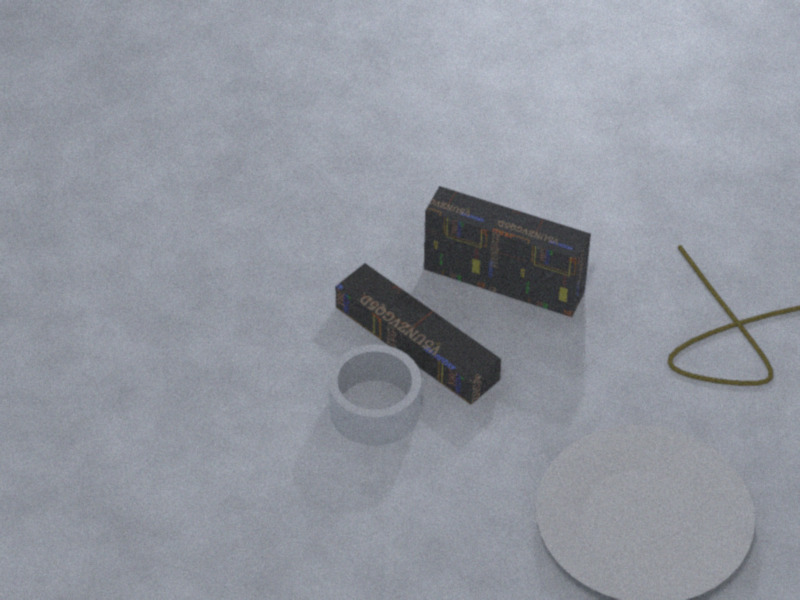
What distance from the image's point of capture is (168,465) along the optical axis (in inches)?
94.79

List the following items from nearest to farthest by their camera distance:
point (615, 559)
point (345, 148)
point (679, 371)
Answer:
point (615, 559) < point (679, 371) < point (345, 148)

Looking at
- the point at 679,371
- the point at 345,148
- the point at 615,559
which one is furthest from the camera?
the point at 345,148

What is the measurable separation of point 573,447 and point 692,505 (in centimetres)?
13.3

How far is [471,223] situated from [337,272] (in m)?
0.172

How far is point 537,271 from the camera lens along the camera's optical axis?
250.7 centimetres

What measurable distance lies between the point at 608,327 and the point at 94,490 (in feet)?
1.874

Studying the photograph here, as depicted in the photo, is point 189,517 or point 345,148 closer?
point 189,517

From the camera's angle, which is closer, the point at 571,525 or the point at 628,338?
the point at 571,525

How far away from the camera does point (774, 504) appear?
7.817 feet

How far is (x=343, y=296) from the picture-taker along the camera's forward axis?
2.519m

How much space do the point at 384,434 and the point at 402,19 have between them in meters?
0.637

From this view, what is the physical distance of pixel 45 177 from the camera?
105.00 inches

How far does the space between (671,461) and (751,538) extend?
0.123 m

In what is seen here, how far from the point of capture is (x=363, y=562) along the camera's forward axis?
2333 mm

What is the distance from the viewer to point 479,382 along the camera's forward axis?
8.023 feet

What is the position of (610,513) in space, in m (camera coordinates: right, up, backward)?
(0.210, -0.213, -2.369)

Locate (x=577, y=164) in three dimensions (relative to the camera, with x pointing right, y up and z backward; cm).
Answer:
(20.1, 15.3, -268.7)

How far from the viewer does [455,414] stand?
8.049 feet

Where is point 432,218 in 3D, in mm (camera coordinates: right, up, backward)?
(34, 86, -2514)

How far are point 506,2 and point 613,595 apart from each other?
34.06 inches

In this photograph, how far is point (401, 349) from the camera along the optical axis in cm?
249.6
